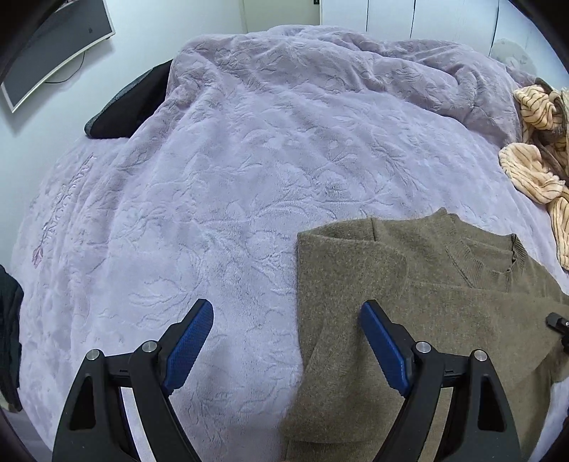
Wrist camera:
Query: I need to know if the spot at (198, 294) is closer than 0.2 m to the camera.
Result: yes
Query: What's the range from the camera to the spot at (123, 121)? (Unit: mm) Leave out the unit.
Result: 309
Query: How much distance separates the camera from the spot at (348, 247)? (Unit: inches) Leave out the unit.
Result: 6.6
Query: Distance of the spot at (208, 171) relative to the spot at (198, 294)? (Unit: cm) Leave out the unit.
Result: 13.9
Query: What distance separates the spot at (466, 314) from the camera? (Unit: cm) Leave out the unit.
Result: 14.0
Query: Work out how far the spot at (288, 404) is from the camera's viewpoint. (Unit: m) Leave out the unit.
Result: 0.133
